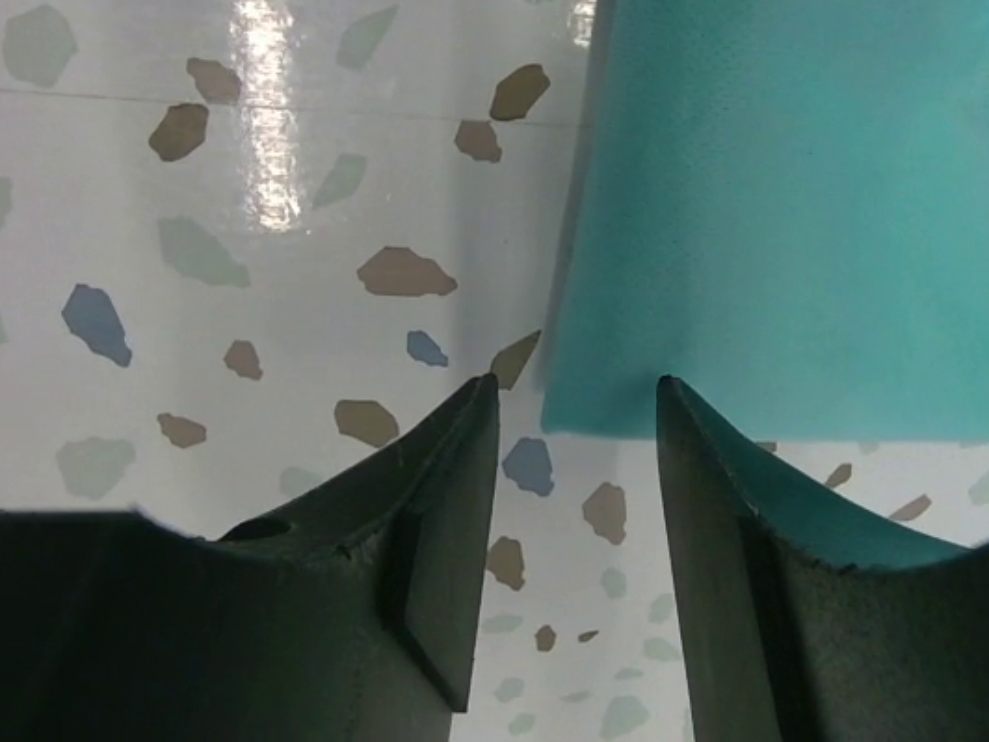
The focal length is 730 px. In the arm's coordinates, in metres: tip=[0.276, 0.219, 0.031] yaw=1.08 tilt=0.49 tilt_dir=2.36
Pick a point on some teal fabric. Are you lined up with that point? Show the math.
Teal fabric: at (870, 216)
Where the gripper would land: (562, 352)
Error right in the image: about 0.069 m
Error up in the image: about 0.031 m
Image right, in the arm's axes = (cos(yaw), sin(yaw)) = (cos(1.08), sin(1.08)) = (0.471, 0.882)
Image up, in the arm's axes = (-sin(yaw), cos(yaw)) = (-0.882, 0.471)
Move = error right * image right + error up * image up = 0.069 * (0.471, 0.882) + 0.031 * (-0.882, 0.471) = (0.005, 0.075) m
New position = tip + move = (0.276, 0.219) + (0.005, 0.075) = (0.281, 0.294) m
Length of the move = sqrt(0.005^2 + 0.075^2) = 0.075 m
Lined up (within 0.02 m)? 0.075 >= 0.02, so no
